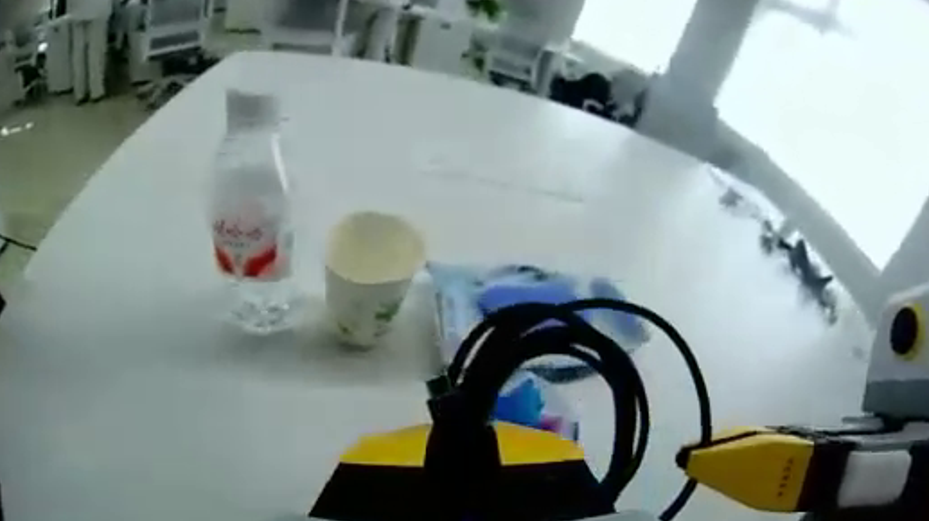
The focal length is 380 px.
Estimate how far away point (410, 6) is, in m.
2.555
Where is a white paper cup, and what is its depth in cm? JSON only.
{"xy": [378, 252], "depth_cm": 26.7}
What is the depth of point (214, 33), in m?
2.686
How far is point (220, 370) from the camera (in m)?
0.226
